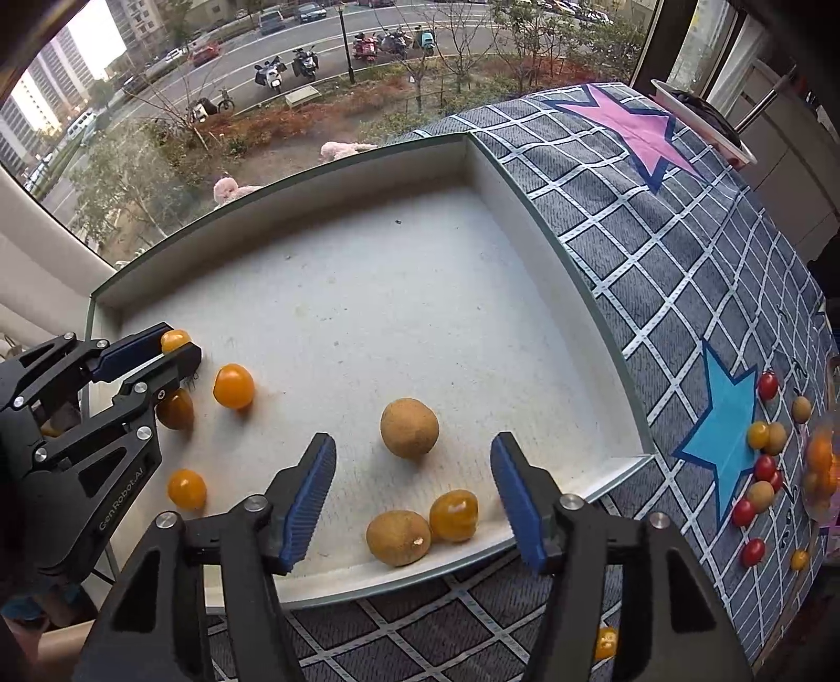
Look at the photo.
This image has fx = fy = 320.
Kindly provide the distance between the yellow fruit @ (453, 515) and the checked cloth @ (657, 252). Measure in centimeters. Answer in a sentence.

The Euclidean distance from the yellow fruit @ (453, 515) to the checked cloth @ (657, 252) measures 22.7 centimeters.

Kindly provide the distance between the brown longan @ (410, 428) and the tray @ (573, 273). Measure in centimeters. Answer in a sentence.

The Euclidean distance from the brown longan @ (410, 428) to the tray @ (573, 273) measures 10.5 centimeters.

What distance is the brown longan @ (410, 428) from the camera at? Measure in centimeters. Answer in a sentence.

The range from the camera to the brown longan @ (410, 428) is 12.6 centimeters.

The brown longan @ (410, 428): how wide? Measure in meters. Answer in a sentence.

The breadth of the brown longan @ (410, 428) is about 0.026 meters.

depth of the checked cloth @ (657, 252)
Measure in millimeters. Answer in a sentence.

The camera is separated from the checked cloth @ (657, 252) by 180 millimeters.

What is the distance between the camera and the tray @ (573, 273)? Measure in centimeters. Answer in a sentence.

The z-distance from the camera to the tray @ (573, 273) is 13.8 centimeters.

